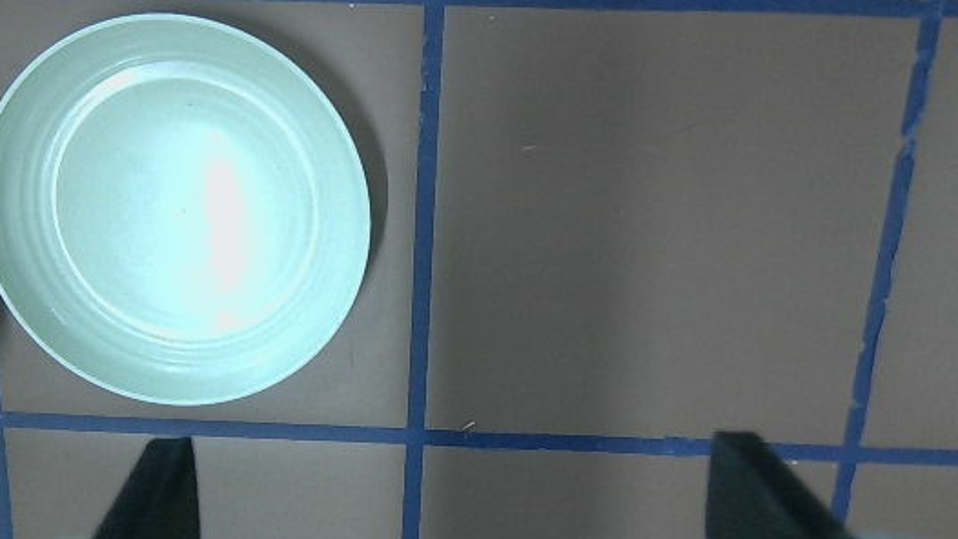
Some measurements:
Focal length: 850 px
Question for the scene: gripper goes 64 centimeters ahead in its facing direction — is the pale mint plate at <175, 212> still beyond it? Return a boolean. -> false
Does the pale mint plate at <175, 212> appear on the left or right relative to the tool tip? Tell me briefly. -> Measured against the claw, the pale mint plate at <175, 212> lies left.
